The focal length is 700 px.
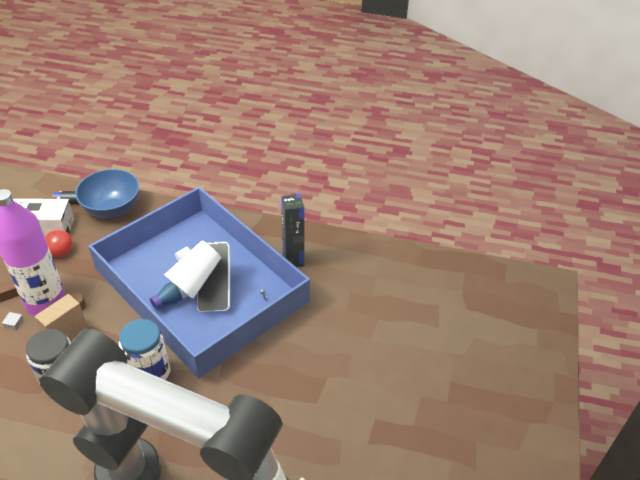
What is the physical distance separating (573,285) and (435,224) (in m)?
1.372

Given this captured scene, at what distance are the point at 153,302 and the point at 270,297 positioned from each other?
252 millimetres

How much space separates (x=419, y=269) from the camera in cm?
161.8

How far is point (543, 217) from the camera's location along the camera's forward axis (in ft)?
9.815

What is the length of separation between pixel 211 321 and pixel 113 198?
0.481m

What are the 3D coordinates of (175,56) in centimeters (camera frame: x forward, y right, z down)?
(384.9, -79.5, -100.9)

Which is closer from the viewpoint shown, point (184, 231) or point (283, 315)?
point (283, 315)

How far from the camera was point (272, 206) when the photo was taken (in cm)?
301.1

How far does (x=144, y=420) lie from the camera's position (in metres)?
1.004

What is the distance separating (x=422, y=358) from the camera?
1.444 metres

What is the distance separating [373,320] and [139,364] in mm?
499

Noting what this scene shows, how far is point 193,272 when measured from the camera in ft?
4.740

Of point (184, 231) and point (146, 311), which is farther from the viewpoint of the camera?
point (184, 231)

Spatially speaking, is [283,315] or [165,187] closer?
[283,315]

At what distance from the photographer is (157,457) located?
4.085ft

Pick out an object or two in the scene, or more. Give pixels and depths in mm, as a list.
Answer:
- bowl (108, 193): 1767 mm
- jar (145, 347): 1292 mm

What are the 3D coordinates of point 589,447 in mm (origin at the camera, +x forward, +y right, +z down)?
(2240, 863, 664)

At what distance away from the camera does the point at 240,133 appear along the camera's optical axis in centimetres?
337.0
